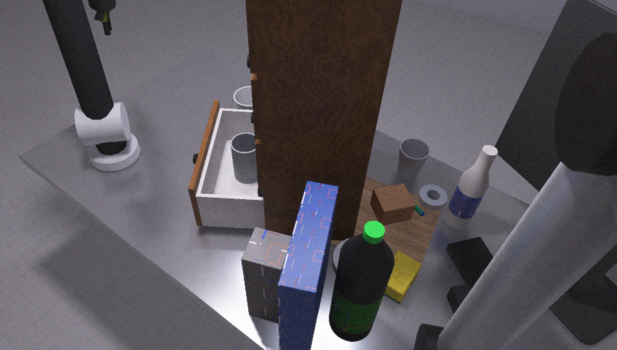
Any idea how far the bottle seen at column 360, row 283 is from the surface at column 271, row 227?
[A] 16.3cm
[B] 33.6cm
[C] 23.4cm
[B] 33.6cm
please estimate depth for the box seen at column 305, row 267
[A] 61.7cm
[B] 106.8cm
[A] 61.7cm
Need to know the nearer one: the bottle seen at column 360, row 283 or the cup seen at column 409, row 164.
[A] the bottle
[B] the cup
[A] the bottle
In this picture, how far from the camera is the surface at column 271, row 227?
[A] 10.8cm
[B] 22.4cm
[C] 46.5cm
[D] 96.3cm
[D] 96.3cm
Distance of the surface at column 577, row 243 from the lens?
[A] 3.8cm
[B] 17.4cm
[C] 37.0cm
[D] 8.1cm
[C] 37.0cm
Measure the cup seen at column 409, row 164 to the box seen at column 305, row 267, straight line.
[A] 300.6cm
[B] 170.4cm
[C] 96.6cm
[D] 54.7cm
[D] 54.7cm
